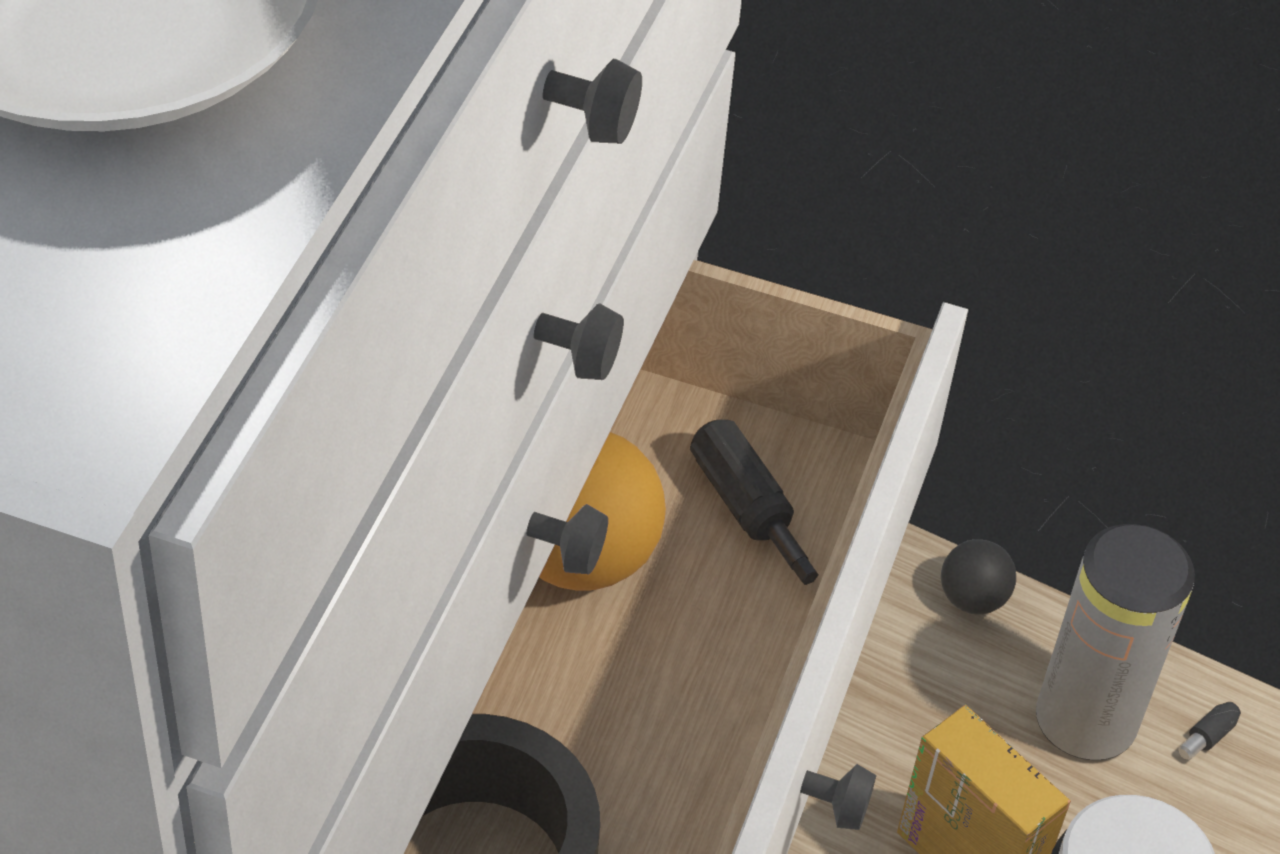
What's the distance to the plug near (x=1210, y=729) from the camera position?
1.2 metres, roughly.
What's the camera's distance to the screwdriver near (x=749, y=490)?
Around 1.1 metres.
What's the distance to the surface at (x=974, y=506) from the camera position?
I'd estimate 2.4 metres.
